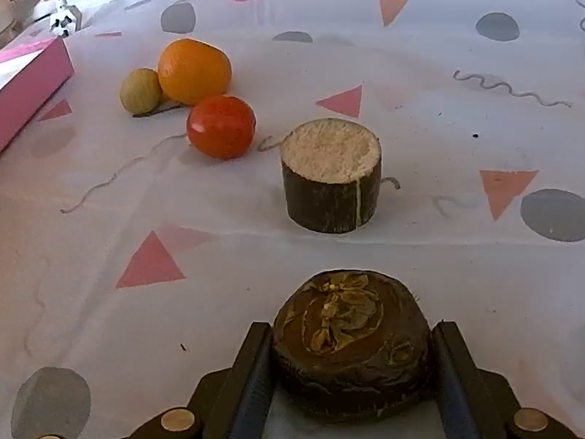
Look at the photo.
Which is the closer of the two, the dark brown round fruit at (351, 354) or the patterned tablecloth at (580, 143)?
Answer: dark brown round fruit
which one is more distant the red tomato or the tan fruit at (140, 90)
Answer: tan fruit
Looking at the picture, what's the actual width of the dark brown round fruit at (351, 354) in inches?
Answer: 1.5
